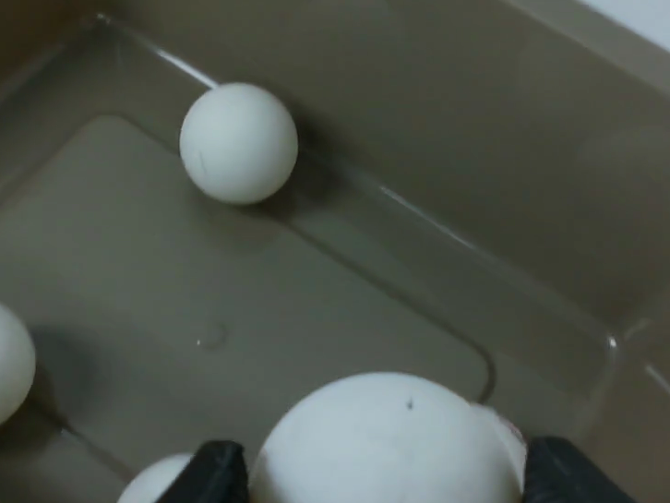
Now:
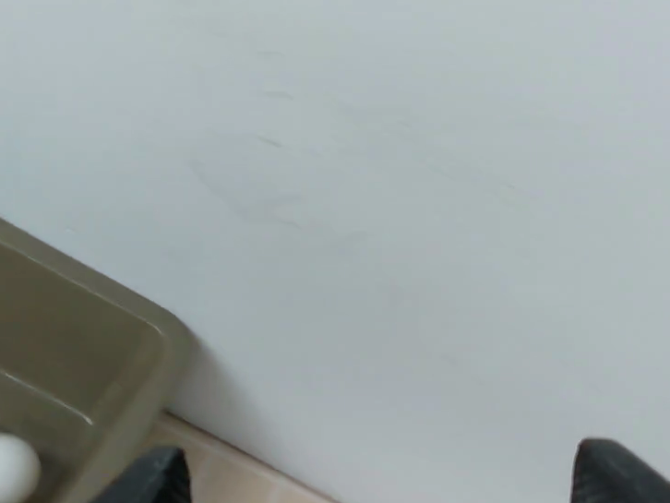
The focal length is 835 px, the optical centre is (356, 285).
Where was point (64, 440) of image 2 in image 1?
[567, 375]
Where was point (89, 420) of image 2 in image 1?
[612, 340]
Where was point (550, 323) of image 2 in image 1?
out of view
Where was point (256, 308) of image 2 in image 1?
out of view
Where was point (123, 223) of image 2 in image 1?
out of view
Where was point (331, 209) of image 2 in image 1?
out of view
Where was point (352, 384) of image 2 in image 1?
out of view
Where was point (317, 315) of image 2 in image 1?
out of view
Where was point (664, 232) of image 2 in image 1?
out of view
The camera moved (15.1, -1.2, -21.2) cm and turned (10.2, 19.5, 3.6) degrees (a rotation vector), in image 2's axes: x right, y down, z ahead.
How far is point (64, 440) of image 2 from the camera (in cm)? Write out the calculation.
In image 1: (567, 375)
Lens distortion: small
Without the rotation = (567, 375) rotated by (-10.2, -19.5, -3.6) degrees = (290, 522)
Parallax in x = 290 - 64 = 226 px
Pixels from centre = 290 - 356 = -66 px
Depth = (focal length * move right - pixels from centre * move ahead) / parallax = (835 * 15.1 - (-66) * (-21.2)) / 226 = (12608.5 - 1399.2) / 226 = 11209.3 / 226 = 49.6 cm
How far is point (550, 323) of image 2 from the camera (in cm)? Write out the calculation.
In image 1: out of view, so can't triangulate
Depth: about 38.7 cm
